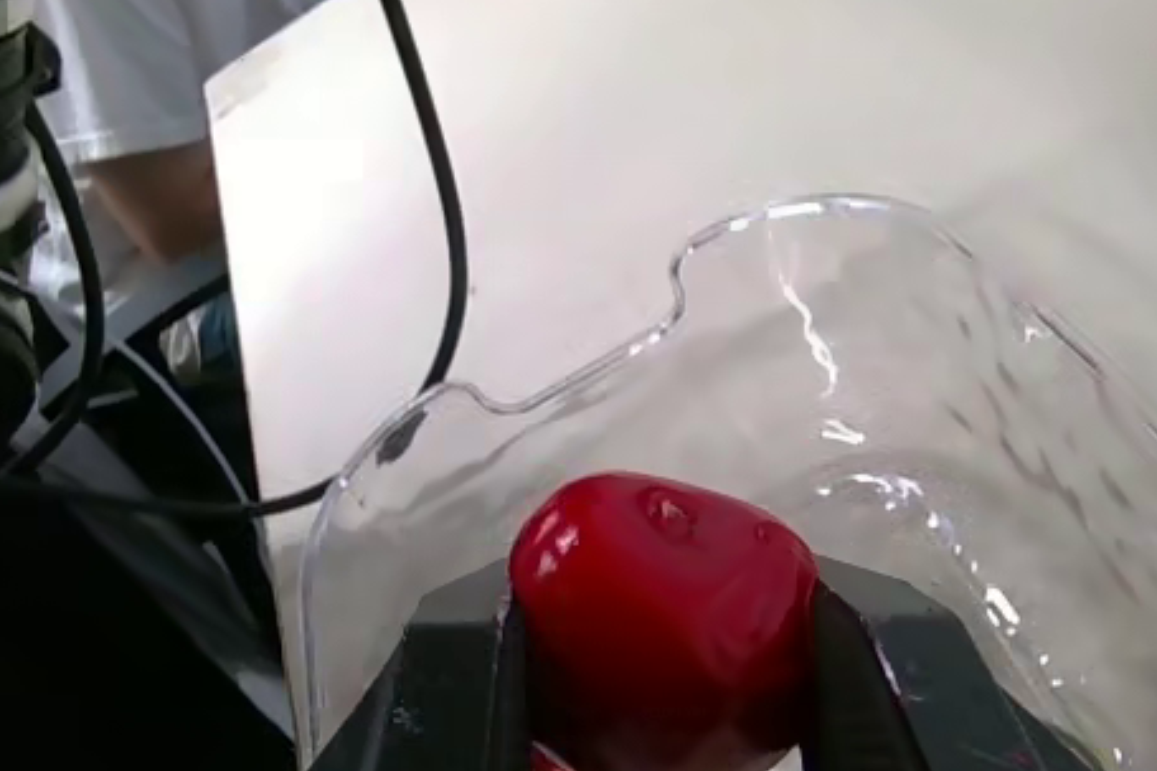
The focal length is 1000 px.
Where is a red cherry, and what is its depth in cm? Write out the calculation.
Pixel: (663, 594)
Edges: (528, 630), (809, 649)
Apparent span = sqrt((809 - 528)**2 + (649 - 630)**2) = 282 px
True span ~ 2.4 cm
Depth = focal length * true span / apparent span = 1000 * 2.4 / 282 = 8.5 cm
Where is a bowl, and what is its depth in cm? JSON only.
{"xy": [838, 376], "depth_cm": 27.0}
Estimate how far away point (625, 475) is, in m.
0.089
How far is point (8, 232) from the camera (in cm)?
26.2
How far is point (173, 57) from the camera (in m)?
0.808
